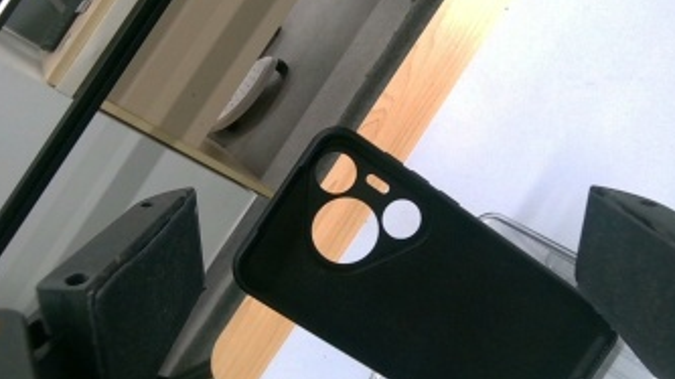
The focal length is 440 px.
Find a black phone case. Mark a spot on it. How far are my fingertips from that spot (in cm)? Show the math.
Where the fingertips would meet: pixel (379, 210), depth ≈ 11.4 cm
Black phone case: pixel (446, 309), depth ≈ 19.3 cm
Forward = object depth − fingertip depth = 19.3 − 11.4 = 7.9 cm
Right of the fingertips ≈ 3.7 cm
Down from the fingertips ≈ 4.8 cm
Total distance = √(forward² + right² + down²) = √(7.9² + 3.7² + 4.8²) = 10.0 cm
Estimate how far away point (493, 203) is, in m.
0.280
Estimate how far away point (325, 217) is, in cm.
38.3
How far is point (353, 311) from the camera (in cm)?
18.6
